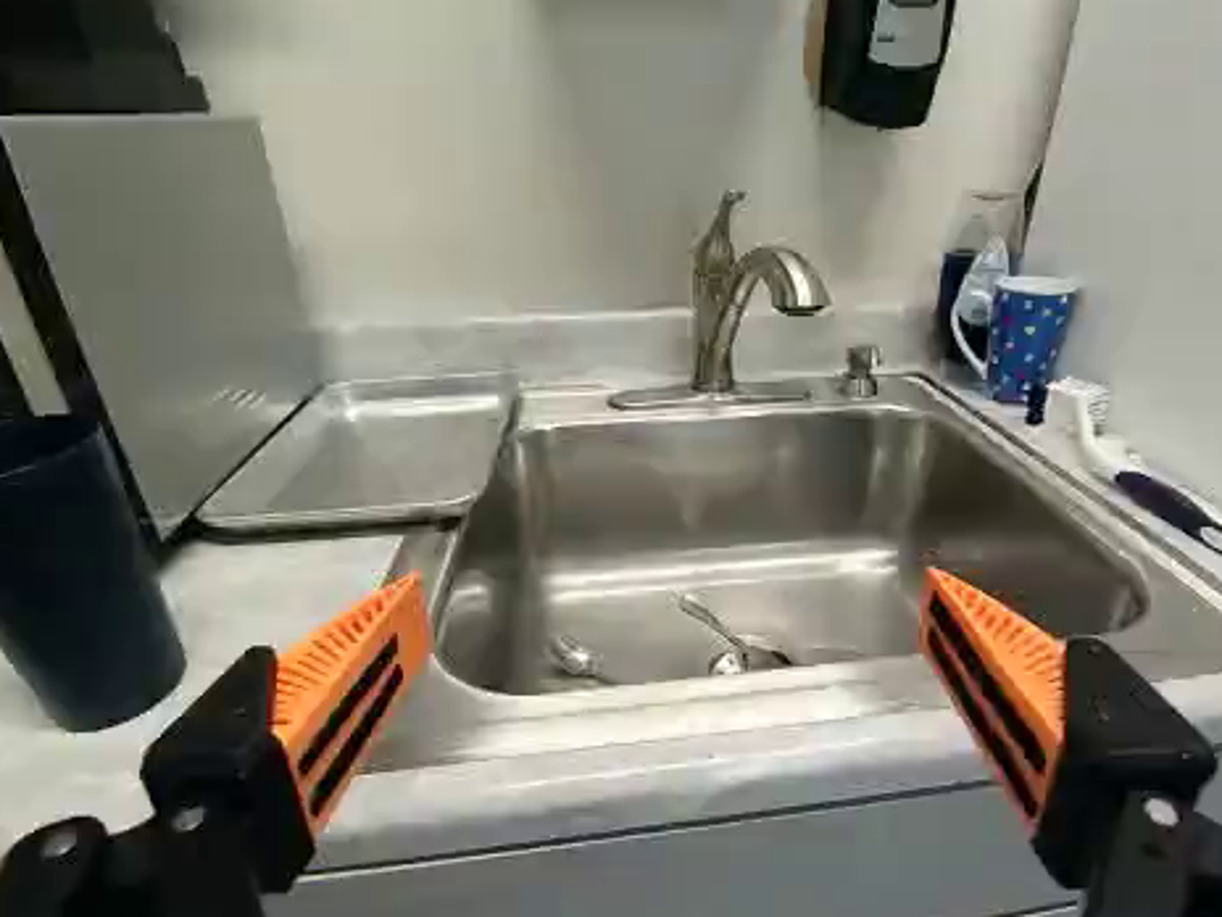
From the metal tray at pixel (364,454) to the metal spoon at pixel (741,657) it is 18.5 in.
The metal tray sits 26.8 in from the camera.
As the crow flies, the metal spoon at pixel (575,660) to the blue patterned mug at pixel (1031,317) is 25.6 in.
